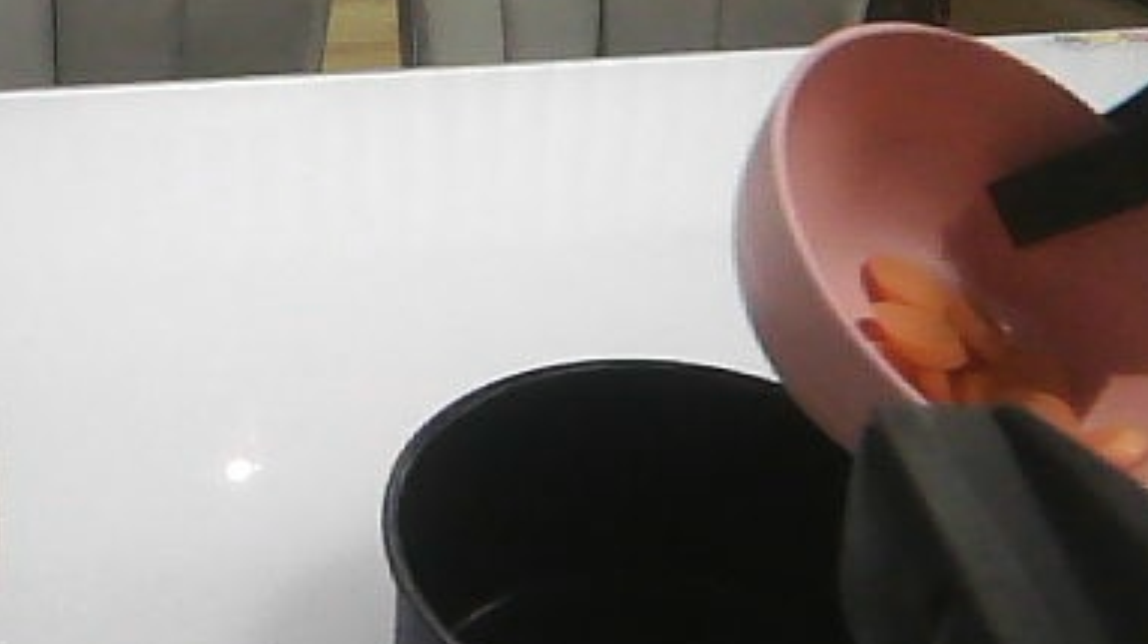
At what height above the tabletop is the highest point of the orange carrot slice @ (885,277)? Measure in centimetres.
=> 15.9cm
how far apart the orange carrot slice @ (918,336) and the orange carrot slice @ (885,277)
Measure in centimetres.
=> 1.8cm
